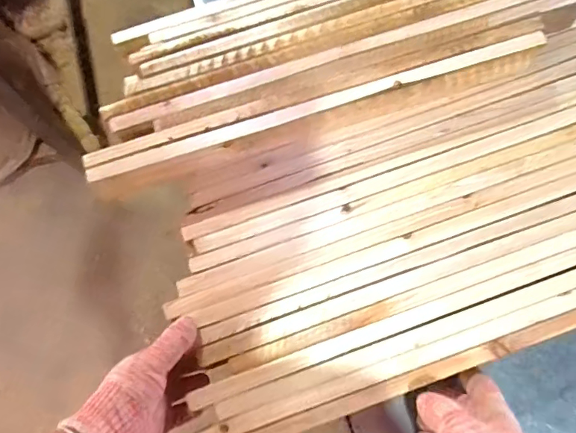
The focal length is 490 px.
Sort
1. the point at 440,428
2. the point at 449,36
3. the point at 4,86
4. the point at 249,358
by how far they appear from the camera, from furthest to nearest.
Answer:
the point at 4,86 → the point at 449,36 → the point at 249,358 → the point at 440,428

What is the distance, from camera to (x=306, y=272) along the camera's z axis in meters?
0.495

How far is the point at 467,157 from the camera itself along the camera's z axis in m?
0.541

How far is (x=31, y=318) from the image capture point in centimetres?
134.0

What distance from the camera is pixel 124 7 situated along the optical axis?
5.241ft

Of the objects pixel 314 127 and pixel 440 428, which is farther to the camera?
pixel 314 127

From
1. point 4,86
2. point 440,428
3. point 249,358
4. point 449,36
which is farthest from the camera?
point 4,86

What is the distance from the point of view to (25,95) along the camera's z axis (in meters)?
1.067

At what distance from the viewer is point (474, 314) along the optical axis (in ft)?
1.574

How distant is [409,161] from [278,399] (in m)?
0.287

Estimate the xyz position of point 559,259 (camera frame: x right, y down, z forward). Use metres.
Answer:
(0.277, 0.044, 0.496)

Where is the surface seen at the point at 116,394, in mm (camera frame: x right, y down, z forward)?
(-145, 151, 412)

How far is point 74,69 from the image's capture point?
4.402ft

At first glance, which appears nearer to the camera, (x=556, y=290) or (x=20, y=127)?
(x=556, y=290)

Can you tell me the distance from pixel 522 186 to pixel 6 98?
3.371ft

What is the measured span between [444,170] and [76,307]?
113.9 cm

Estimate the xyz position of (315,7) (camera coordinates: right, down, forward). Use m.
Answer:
(0.031, -0.235, 0.547)

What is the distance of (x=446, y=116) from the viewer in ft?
1.806

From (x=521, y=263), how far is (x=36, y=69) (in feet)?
3.814

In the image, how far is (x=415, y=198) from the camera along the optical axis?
525 millimetres

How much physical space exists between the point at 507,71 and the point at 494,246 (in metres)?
0.203

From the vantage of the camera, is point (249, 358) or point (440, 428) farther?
point (249, 358)

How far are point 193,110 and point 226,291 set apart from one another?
0.625ft
